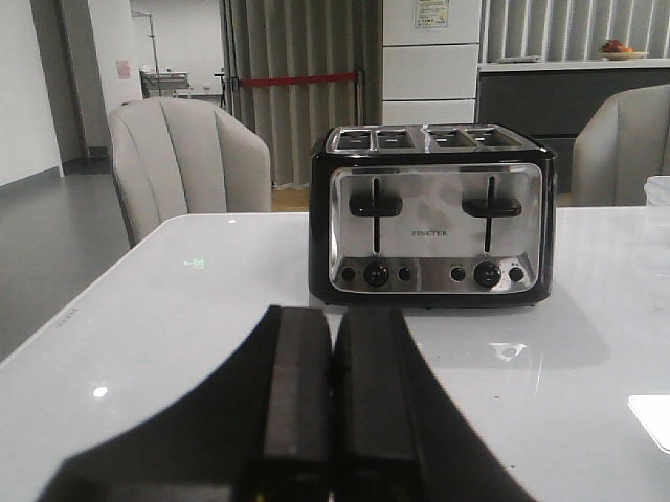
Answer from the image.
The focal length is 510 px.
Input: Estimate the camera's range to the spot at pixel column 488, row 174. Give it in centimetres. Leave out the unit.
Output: 51.2
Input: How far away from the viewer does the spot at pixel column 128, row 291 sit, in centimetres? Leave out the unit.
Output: 64.0
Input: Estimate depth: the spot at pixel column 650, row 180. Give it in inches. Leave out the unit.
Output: 31.1
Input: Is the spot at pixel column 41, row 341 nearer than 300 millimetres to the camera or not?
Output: No.
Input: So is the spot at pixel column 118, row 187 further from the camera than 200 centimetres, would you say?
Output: No.
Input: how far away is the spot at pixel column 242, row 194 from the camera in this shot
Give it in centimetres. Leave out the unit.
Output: 165.3
